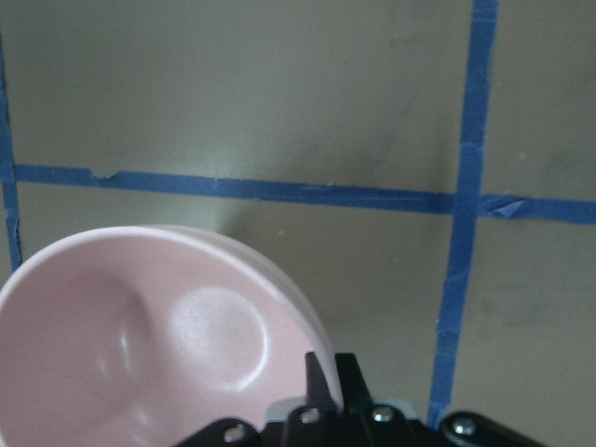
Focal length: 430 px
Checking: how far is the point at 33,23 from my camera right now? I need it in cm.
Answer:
21.6 centimeters
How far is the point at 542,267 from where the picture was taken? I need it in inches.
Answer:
7.4 inches
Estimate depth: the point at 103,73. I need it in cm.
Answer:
21.4 centimeters
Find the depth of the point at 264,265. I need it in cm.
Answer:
15.8 centimeters
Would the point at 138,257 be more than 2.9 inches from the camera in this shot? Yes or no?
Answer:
yes
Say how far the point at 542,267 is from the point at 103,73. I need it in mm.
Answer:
225 millimeters
